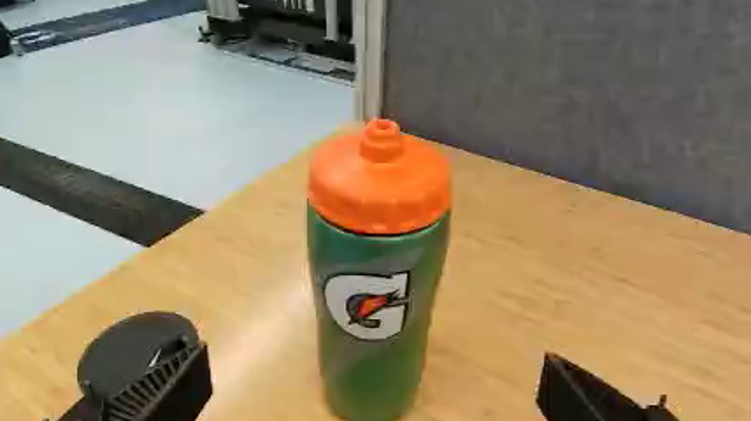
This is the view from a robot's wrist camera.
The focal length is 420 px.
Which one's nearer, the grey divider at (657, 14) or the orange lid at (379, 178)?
the orange lid

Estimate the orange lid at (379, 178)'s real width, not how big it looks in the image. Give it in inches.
around 2.5in

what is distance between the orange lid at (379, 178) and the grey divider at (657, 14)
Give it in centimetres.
around 47.6cm

